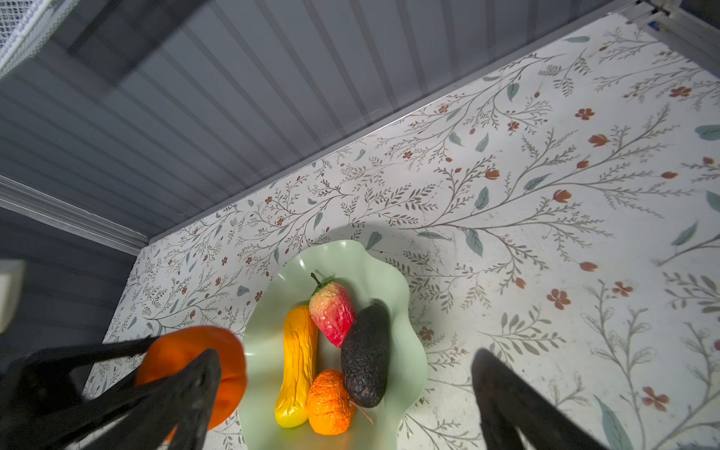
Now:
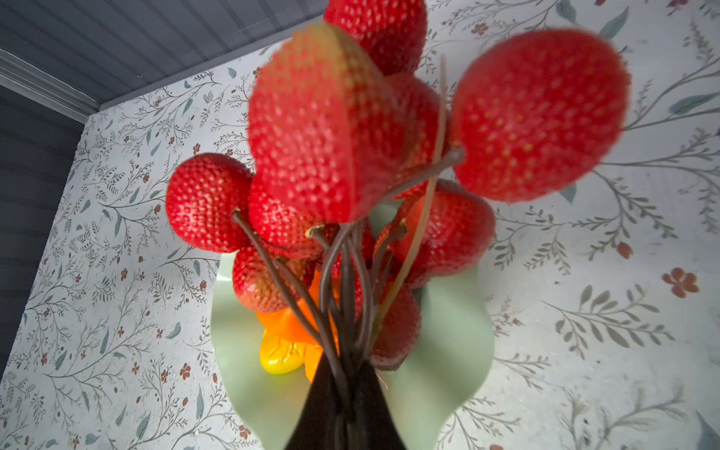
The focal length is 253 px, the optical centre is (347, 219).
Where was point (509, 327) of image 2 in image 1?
[459, 356]
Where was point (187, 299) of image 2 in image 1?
hidden
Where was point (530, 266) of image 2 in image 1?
[465, 306]
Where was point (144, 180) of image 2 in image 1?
[183, 292]
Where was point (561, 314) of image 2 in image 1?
[491, 338]
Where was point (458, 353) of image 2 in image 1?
[410, 374]
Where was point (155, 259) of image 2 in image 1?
hidden
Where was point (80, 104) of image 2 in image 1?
[134, 240]
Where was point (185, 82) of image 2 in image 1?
[216, 214]
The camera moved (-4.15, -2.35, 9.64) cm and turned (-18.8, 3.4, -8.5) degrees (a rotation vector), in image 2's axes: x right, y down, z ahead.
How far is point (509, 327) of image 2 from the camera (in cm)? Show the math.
In image 1: (459, 356)
Lens distortion: small, but non-square pixels can throw off triangulation
Estimated depth ≈ 19.4 cm
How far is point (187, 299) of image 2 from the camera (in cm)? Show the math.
In image 1: hidden, so can't triangulate
Estimated depth ≈ 32.7 cm
